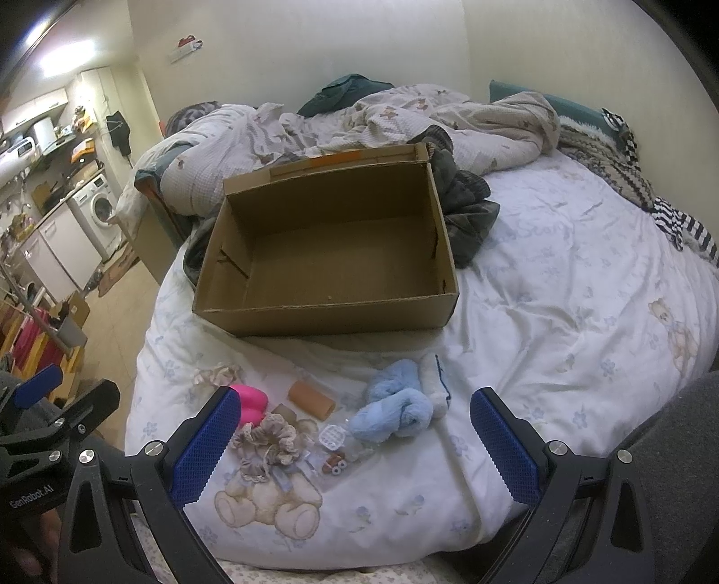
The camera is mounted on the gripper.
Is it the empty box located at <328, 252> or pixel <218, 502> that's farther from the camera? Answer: the empty box located at <328, 252>
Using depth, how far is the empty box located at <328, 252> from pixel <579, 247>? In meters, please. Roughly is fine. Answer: ~0.43 m
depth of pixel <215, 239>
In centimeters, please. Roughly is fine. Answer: ~32 cm
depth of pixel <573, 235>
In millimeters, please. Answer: ~380 mm
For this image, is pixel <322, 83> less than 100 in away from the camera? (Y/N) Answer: Y
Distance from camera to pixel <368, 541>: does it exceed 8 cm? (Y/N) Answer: Y
